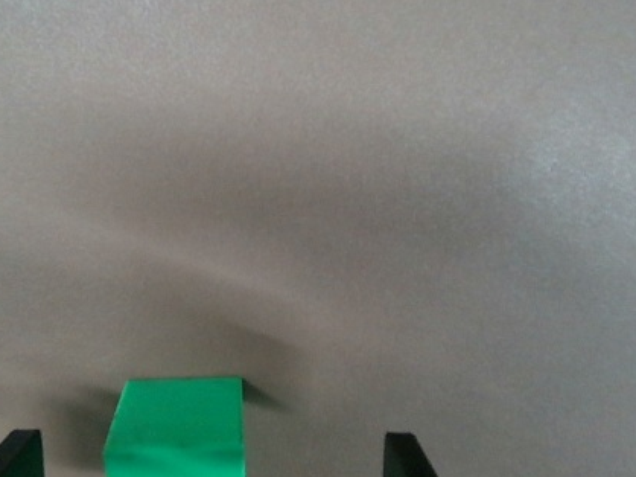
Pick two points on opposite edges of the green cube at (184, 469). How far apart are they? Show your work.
Physical span ~ 3.2 cm
Opposite edges: (105, 472), (245, 467)
Span in the image = sqrt((245 - 105)**2 + (472 - 467)**2) = 140 px
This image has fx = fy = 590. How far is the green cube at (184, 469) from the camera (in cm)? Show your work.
Depth = focal length * physical span / span in the image = 590 * 3.2 / 140 = 13.5 cm
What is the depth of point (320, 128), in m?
0.148
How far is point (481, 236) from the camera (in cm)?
15.5
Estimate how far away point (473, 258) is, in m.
0.156
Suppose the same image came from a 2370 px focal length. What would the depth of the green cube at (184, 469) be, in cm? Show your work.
Depth = focal length * physical span / span in the image = 2370 * 3.2 / 140 = 54.2 cm
